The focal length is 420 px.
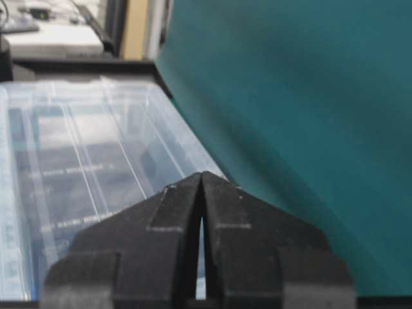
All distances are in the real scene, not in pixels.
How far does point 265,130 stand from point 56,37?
1091 mm

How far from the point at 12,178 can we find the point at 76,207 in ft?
0.222

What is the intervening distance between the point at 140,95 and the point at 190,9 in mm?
394

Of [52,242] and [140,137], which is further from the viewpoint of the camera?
[140,137]

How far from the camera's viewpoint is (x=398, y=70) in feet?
1.336

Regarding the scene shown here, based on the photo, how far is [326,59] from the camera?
1.627 feet

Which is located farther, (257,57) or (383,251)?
(257,57)

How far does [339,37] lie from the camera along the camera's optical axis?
1.561ft

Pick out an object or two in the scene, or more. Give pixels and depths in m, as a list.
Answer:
- lid (97, 128): 0.507 m
- green backdrop (309, 115): 0.527 m

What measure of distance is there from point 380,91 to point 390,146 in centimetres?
5.7

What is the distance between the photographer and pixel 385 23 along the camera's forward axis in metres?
0.419

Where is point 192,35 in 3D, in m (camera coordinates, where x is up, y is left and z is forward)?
(0.248, 0.021, 0.834)

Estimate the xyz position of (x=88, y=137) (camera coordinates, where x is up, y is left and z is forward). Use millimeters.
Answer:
(27, 137, 496)

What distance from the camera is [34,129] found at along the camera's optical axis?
1.554 ft

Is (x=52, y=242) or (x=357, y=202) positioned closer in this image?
(x=52, y=242)

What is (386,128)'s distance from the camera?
423 mm

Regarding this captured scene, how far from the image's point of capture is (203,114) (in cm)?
79.1

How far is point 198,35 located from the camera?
0.809 metres
